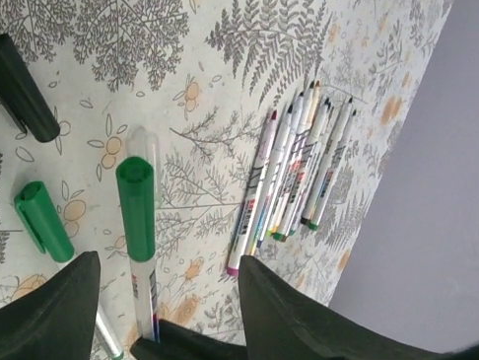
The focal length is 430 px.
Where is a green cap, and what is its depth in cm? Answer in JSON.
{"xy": [136, 175], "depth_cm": 13.3}
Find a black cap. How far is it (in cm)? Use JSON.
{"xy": [2, 66], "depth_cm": 14.1}
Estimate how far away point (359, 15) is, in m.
0.370
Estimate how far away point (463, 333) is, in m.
0.637
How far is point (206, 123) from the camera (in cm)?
25.9
